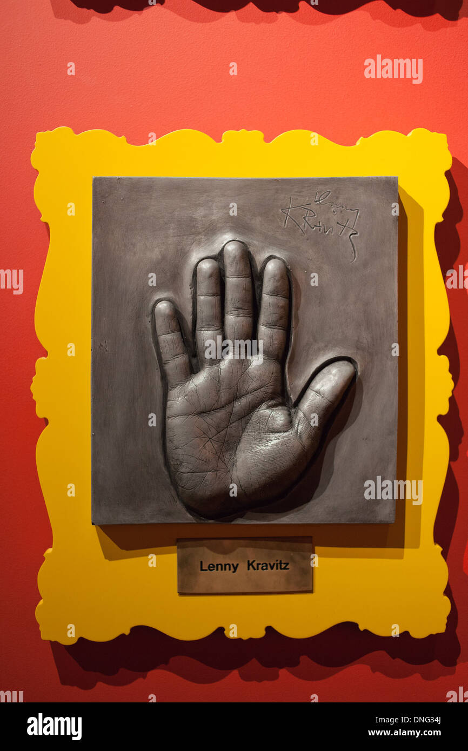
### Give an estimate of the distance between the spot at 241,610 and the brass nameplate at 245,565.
approximately 1.4 inches

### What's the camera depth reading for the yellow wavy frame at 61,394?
approximately 22.2 inches

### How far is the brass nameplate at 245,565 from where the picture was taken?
approximately 22.2 inches

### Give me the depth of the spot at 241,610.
approximately 22.4 inches

